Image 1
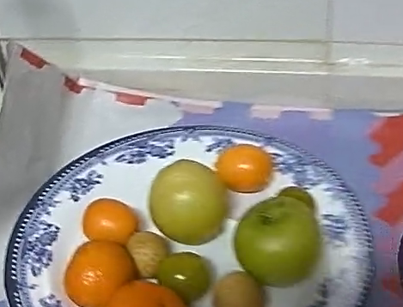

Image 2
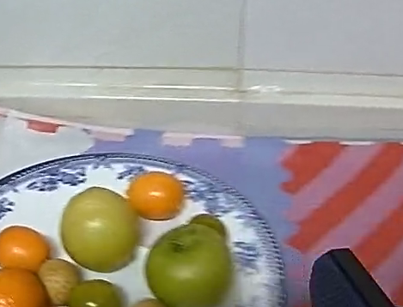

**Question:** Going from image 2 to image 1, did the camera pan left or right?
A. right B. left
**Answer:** B. left

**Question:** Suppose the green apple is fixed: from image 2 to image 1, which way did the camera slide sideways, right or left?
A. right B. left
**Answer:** B. left

